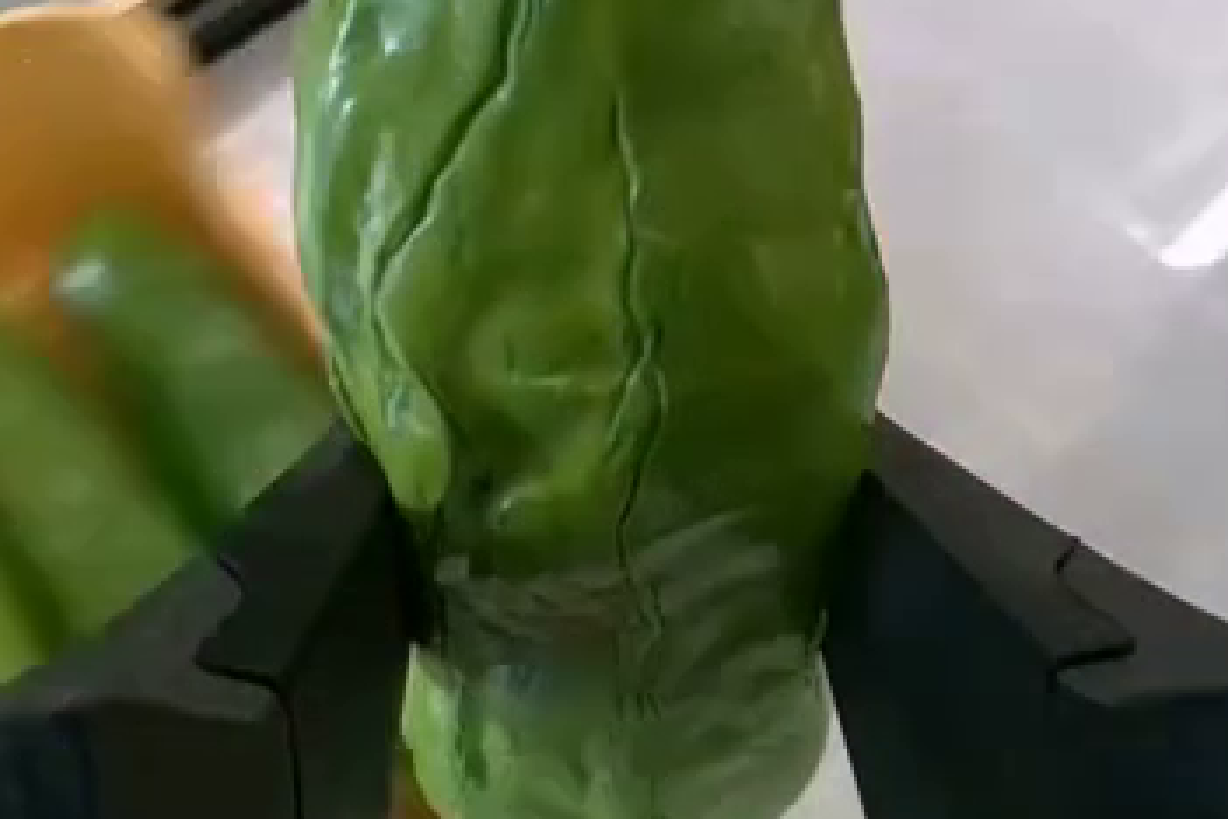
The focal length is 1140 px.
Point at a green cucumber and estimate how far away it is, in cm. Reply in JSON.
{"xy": [600, 229], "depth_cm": 7.4}
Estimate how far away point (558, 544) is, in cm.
8.0
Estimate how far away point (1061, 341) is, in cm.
31.8
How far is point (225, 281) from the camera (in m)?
0.27
